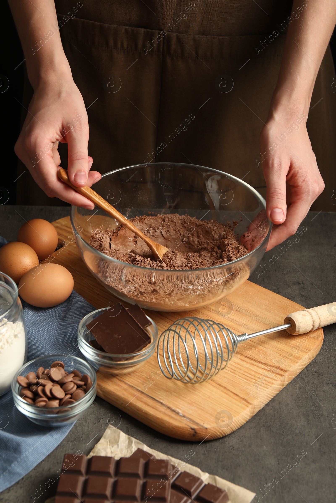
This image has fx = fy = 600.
For the small glass bowl at <55, 412>, is its width over 0.19 metres? Answer yes or no. No.
How wide do my fingers need to spread to hold the chunk of dark chocolate at <119, 332>, in m? 0.050 metres.
From where the camera stands, is the small glass bowl at <55, 412> or the spiral whisk closer? The small glass bowl.
